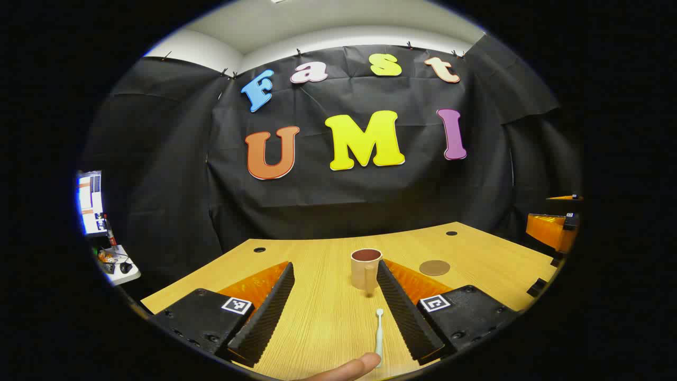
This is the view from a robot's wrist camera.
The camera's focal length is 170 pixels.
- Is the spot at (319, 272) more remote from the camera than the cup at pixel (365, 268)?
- yes
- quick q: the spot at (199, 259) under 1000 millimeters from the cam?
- yes
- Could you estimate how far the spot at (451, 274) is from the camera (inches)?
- 12.0 inches
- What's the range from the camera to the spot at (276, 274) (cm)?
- 11.3 centimeters
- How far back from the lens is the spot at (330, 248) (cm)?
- 59.6 centimeters
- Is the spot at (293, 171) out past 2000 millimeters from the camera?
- no
